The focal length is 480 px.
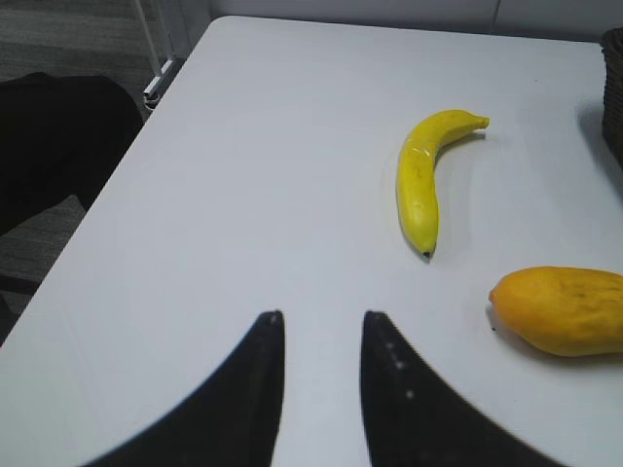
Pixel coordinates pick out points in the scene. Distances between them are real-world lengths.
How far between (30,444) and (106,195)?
0.699 feet

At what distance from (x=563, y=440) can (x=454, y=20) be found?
0.481 metres

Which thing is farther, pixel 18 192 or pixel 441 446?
pixel 18 192

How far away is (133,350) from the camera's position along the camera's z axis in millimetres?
349

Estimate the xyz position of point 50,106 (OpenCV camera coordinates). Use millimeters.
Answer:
(-407, -173, 752)

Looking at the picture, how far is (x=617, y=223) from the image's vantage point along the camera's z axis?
0.390m

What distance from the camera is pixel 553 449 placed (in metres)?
0.290

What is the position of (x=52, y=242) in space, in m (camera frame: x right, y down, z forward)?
(-0.760, 0.074, 1.416)

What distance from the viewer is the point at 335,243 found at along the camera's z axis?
393 mm

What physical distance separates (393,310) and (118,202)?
265mm

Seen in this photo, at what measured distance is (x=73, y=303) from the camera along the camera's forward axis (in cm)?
37.8

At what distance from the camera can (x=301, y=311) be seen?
357mm

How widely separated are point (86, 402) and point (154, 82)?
1.579 metres

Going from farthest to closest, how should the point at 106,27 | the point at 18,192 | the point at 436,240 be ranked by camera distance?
1. the point at 106,27
2. the point at 18,192
3. the point at 436,240

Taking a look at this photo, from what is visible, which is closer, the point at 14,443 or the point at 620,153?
the point at 14,443

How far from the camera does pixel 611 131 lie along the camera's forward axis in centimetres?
43.0

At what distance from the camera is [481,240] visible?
388mm

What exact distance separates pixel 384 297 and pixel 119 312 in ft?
0.663

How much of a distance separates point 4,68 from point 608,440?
2.304 metres

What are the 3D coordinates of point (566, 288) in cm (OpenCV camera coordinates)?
(15.7, 4.4, 29.9)

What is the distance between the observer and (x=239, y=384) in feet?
0.273

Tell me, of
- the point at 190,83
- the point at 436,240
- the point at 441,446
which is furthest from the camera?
the point at 190,83

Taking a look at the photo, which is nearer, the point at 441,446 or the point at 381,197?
the point at 441,446
